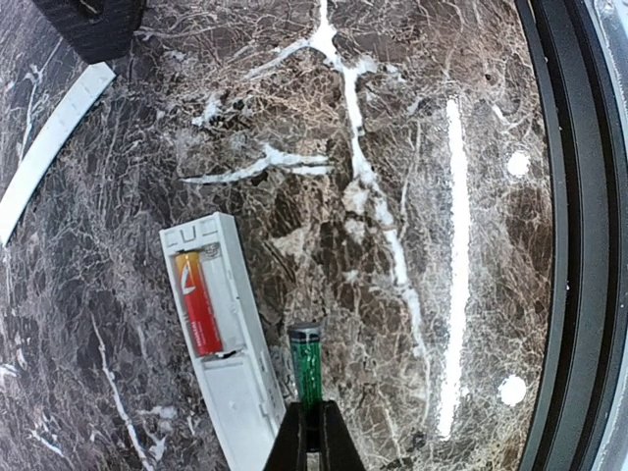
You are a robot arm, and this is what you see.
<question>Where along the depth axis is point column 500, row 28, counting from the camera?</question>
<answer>0.136 m.</answer>
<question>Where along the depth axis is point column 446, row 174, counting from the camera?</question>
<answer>0.140 m.</answer>
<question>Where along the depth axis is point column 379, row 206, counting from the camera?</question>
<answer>0.144 m.</answer>
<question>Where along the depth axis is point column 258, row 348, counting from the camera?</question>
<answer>0.134 m.</answer>
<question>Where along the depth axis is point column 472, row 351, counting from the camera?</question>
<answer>0.135 m.</answer>
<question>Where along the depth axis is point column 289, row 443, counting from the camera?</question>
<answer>0.069 m.</answer>
